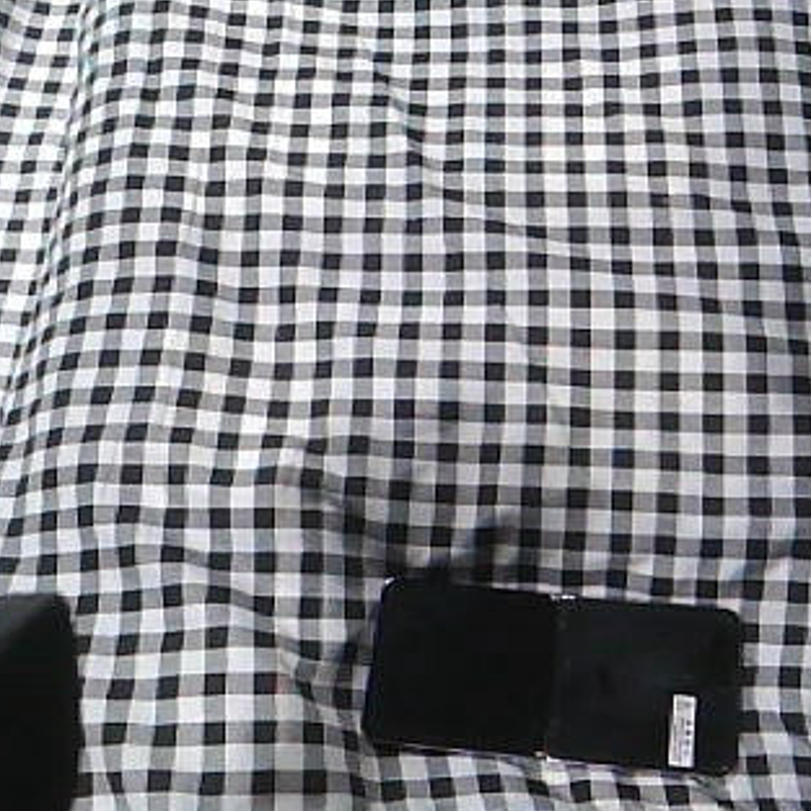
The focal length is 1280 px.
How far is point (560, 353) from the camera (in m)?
0.618
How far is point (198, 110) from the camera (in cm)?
69.1
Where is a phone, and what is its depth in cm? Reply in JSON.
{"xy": [488, 669], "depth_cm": 58.4}
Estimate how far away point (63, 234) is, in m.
0.685
